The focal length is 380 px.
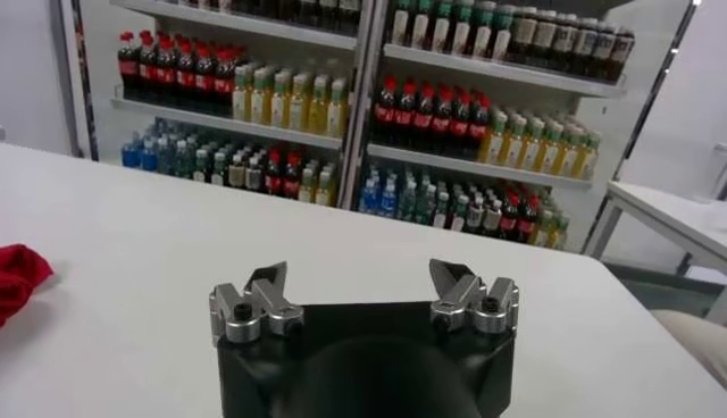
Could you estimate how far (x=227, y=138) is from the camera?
1695 mm

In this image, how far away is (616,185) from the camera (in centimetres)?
125.3

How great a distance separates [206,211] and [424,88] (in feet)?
3.660

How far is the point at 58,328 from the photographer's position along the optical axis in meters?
0.341

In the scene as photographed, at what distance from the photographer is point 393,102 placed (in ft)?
4.584

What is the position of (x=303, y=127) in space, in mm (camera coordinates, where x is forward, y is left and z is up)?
(1446, 245, 328)

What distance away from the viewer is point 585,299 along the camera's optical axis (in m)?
0.542

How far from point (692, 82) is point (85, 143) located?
3205mm

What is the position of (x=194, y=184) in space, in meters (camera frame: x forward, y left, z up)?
(0.655, 0.302, 0.050)

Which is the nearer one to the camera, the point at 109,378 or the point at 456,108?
the point at 109,378

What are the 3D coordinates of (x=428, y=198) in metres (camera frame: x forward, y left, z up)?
(1.494, -0.242, 0.060)

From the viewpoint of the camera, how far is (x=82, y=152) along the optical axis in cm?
216.5

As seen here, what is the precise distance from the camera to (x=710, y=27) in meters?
1.701

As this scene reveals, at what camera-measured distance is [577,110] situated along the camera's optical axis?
1.661 m

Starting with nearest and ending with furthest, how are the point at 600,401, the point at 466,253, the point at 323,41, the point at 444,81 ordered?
the point at 600,401, the point at 466,253, the point at 323,41, the point at 444,81

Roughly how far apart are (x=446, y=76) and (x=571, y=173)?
642mm

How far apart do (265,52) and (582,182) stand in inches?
55.00

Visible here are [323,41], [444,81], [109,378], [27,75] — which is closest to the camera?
[109,378]

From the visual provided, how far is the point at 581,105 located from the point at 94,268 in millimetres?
1839

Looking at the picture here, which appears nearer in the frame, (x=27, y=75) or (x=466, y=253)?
(x=466, y=253)

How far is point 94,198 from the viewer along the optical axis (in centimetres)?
55.8

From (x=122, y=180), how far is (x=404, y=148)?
99.9cm

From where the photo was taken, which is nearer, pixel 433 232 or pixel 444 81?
pixel 433 232
